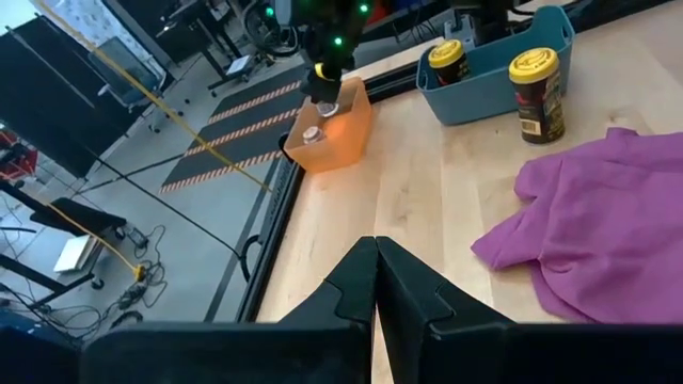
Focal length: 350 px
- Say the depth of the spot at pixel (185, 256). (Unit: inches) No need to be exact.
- Approximately 89 in
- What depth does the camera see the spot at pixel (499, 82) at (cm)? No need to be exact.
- Approximately 46 cm
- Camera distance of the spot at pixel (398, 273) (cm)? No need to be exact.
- Approximately 8 cm
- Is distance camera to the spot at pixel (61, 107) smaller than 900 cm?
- Yes
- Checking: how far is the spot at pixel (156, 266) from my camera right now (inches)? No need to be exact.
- Approximately 93 in
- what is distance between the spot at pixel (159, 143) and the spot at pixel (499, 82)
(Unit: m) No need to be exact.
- Approximately 4.51 m
